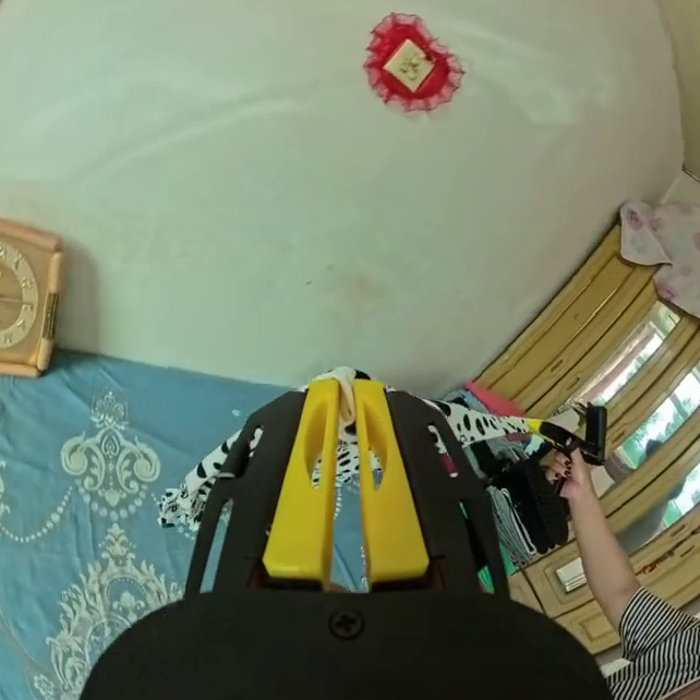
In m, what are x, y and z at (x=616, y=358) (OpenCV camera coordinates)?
(1.873, -0.011, 1.682)

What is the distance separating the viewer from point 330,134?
0.870 metres

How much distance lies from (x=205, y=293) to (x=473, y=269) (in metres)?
1.317

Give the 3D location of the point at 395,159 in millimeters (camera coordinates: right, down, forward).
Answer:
(163, -696, 1008)

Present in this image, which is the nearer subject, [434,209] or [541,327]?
[434,209]

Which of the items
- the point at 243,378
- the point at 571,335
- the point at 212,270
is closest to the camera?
the point at 212,270

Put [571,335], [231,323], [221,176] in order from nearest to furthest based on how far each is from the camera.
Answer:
[221,176] → [231,323] → [571,335]

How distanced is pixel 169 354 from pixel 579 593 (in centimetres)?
292.7

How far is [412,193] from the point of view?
1.132m

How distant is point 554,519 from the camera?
129.3 cm

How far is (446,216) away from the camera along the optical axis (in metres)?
1.263

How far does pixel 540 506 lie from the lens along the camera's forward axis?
1361 millimetres

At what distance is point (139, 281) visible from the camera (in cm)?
89.8

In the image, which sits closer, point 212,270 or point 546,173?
point 212,270

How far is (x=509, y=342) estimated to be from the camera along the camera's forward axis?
7.672 ft

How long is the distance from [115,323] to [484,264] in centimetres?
175.2

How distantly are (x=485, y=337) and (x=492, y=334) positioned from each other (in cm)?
6.3

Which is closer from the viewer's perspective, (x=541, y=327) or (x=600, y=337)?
(x=600, y=337)

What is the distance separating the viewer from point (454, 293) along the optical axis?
163.5cm

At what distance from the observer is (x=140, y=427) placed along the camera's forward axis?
88.0cm

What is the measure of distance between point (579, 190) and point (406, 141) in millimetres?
1299

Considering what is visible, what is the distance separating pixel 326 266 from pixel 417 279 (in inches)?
18.90

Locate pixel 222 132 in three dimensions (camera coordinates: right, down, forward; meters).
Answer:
(-0.361, -0.649, 0.738)
